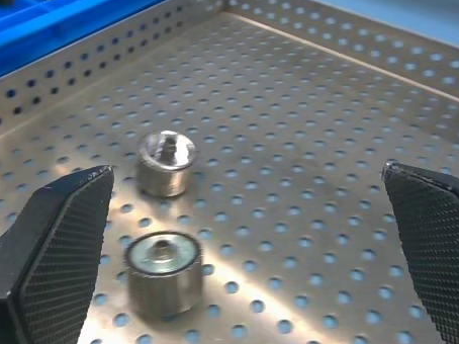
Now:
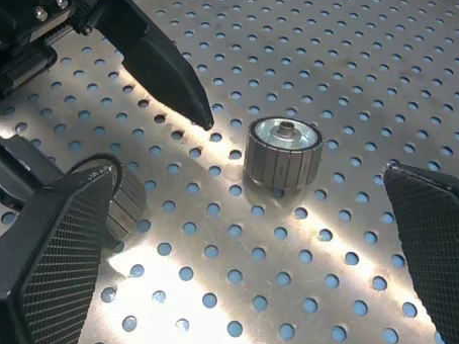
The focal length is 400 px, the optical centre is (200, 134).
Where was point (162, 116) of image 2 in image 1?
hidden
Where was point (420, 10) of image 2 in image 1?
[312, 93]
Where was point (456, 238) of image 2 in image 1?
on the gripper
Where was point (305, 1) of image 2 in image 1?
[201, 98]
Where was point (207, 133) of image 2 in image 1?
hidden
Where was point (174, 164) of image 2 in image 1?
hidden
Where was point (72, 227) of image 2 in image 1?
on the gripper
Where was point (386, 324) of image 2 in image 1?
out of view
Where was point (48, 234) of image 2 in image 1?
on the gripper
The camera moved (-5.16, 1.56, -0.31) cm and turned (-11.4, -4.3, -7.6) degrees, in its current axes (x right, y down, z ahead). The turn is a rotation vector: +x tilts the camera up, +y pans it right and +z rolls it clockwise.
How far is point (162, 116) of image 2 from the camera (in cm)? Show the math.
Match in image 1: hidden, so can't triangulate
Depth by eye: about 23.8 cm
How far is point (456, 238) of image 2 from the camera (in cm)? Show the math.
Match in image 1: it moves with the camera, so can't triangulate
Depth by eye: about 7.3 cm
